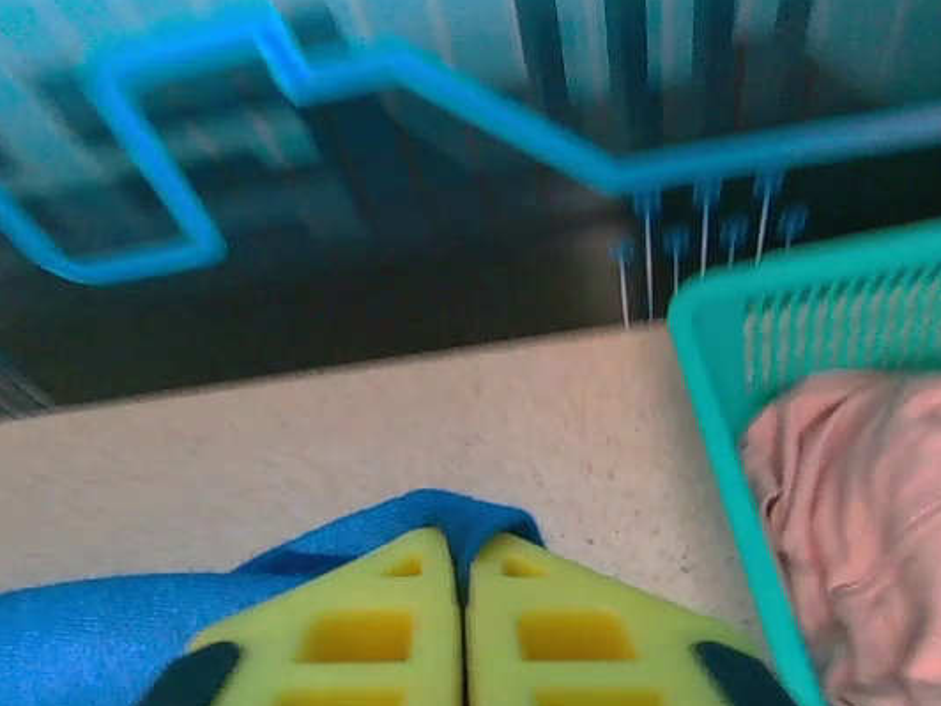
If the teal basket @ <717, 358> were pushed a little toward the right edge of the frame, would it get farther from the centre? Yes.
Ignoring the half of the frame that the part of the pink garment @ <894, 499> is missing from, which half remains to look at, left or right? Right.
